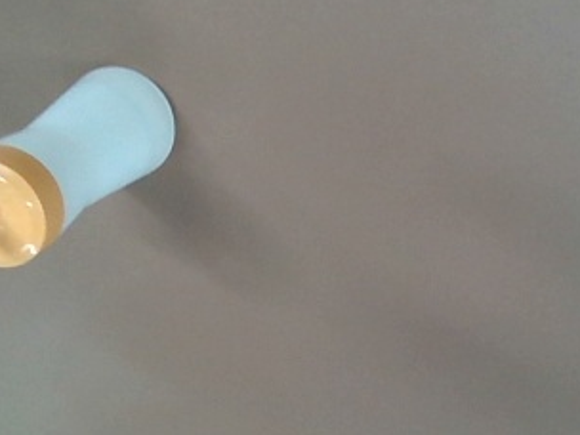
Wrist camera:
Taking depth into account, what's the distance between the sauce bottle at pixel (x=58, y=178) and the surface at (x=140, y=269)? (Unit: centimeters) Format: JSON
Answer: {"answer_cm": 17.8}
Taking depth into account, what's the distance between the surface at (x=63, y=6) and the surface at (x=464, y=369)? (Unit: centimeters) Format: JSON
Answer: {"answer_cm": 34.3}
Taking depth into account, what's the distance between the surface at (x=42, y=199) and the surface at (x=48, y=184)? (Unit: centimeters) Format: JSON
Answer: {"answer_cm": 1.1}
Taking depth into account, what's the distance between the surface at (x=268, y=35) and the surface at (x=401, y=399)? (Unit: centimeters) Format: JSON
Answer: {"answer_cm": 26.2}
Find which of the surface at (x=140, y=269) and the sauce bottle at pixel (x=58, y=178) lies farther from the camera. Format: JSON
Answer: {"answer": "surface at (x=140, y=269)"}
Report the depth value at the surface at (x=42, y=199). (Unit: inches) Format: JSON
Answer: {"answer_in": 12.9}
